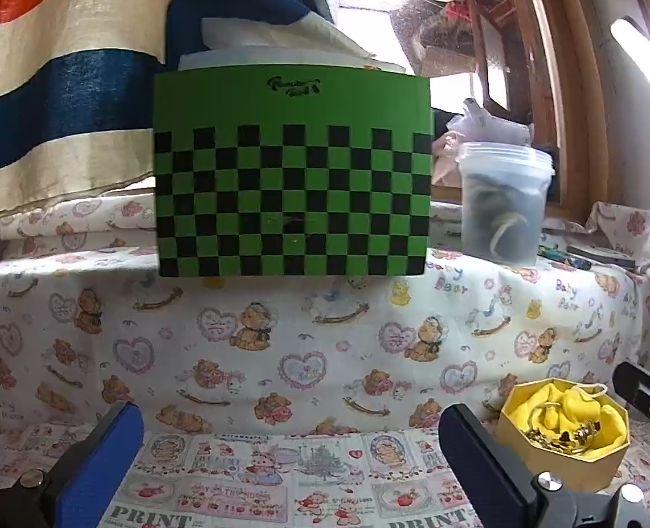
The distance from the camera to the surface at column 315, row 254 is 21.3 cm.
The camera sees the surface at column 340, row 519 at a depth of 17.4 cm.
The distance from the camera to the surface at column 128, row 325 is 22.7 cm.
The distance from the camera to the surface at column 94, row 147 is 19.5 cm.
